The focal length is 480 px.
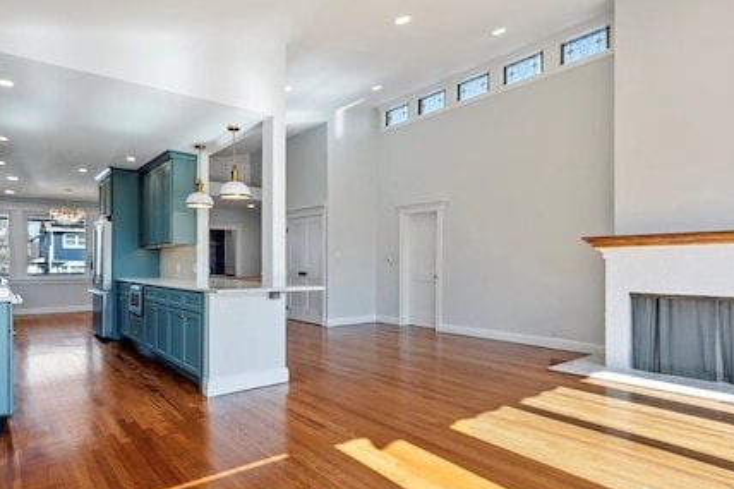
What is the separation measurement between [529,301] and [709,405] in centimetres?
274

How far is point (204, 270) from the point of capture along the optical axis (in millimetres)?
5726

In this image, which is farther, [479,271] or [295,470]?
[479,271]

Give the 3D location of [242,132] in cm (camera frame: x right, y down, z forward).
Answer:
(-131, -116, 500)

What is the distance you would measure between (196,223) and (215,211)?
654 centimetres

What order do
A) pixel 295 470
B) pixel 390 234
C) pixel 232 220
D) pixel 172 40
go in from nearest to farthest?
pixel 295 470, pixel 172 40, pixel 390 234, pixel 232 220

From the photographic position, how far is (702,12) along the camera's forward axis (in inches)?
191

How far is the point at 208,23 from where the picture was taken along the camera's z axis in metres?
3.80

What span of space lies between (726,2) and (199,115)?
16.4 ft

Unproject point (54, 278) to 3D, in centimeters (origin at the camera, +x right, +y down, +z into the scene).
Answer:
(-695, 77, 1019)

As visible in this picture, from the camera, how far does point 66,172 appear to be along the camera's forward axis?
23.9 ft

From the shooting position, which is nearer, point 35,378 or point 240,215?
point 35,378

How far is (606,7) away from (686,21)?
912mm

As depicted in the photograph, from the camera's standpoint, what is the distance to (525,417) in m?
3.46

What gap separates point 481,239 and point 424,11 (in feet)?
11.0

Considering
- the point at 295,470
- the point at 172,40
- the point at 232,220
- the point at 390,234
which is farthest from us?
the point at 232,220

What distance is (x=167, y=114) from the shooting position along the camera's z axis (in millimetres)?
4380

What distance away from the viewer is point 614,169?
5.49m

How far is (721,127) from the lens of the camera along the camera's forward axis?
4.72m

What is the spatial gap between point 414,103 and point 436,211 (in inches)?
75.5

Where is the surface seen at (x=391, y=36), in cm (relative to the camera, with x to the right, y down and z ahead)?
(25, -225, 536)

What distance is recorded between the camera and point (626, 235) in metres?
5.01

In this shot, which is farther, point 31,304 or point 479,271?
point 31,304
